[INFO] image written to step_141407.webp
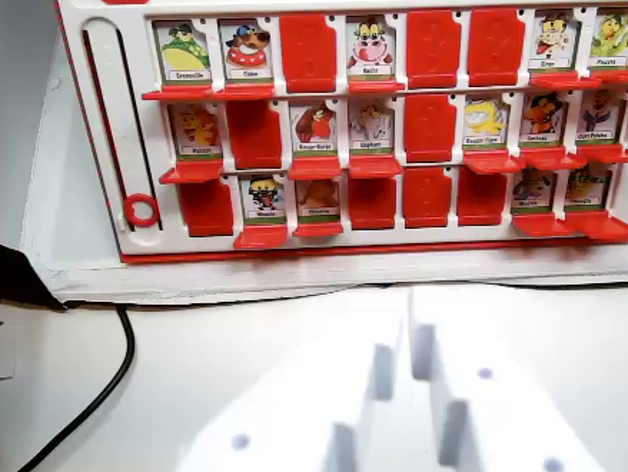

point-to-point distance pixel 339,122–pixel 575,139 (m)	0.135
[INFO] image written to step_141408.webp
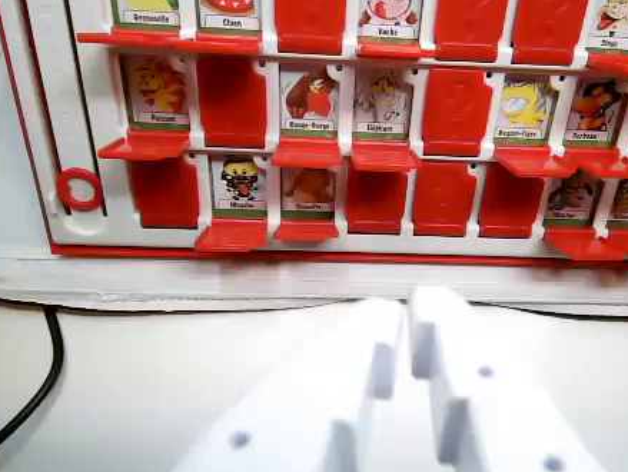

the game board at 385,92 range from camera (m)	0.217
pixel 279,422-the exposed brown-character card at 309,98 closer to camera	pixel 279,422
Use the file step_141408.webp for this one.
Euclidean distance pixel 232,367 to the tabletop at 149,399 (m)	0.040
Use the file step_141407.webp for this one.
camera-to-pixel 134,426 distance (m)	0.286
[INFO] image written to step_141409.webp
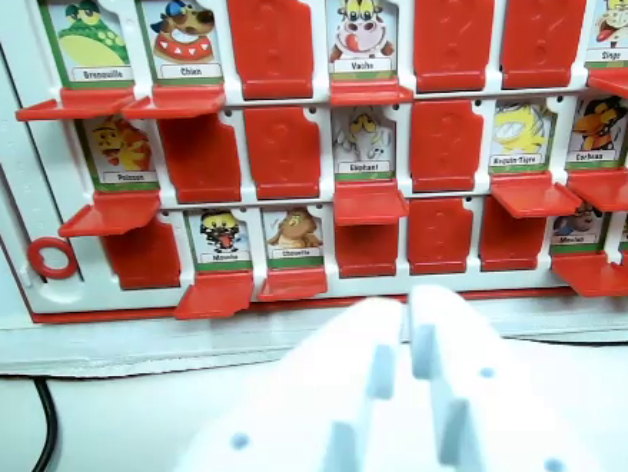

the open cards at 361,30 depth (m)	0.181
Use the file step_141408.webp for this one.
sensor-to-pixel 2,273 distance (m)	0.248
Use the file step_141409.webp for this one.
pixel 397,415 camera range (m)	0.244
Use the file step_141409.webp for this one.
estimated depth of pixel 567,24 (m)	0.173
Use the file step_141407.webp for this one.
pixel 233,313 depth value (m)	0.312
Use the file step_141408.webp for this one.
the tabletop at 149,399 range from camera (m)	0.238
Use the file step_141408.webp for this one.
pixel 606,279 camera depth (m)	0.245
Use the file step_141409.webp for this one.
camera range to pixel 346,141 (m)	0.202
